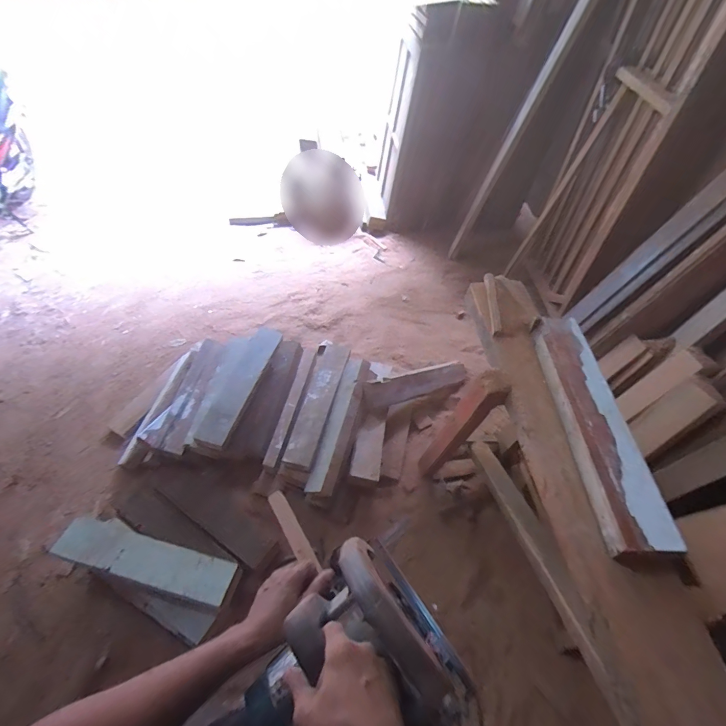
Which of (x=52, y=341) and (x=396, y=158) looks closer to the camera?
(x=52, y=341)

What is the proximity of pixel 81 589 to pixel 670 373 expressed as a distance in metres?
1.925

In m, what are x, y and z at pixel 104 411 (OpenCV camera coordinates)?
(-1.047, 0.196, 1.558)

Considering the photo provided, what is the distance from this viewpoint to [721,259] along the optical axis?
1057 mm

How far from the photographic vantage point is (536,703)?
1.039 m

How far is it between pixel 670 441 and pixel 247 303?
6.139ft

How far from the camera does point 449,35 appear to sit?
5.536ft

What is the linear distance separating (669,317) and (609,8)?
4.049 ft

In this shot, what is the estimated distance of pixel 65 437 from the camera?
4.997 feet

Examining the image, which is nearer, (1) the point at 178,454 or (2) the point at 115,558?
(2) the point at 115,558

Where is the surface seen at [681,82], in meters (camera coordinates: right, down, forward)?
(0.983, -0.863, 1.184)

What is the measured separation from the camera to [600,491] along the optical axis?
691 mm

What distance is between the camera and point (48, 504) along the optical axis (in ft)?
4.404

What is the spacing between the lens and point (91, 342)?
1737 millimetres

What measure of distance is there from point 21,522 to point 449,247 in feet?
7.473

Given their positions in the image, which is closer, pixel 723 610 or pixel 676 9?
pixel 723 610

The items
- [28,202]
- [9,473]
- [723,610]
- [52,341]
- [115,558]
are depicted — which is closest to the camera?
[723,610]

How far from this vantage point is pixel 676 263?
1.136 m

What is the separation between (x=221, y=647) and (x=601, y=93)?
199.7 cm

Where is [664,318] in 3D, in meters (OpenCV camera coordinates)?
(0.931, -0.138, 1.185)

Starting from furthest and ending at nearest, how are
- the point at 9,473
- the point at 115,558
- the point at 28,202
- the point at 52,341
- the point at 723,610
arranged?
the point at 28,202, the point at 52,341, the point at 9,473, the point at 115,558, the point at 723,610

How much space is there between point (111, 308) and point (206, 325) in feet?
1.530

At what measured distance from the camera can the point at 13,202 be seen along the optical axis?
1985 millimetres
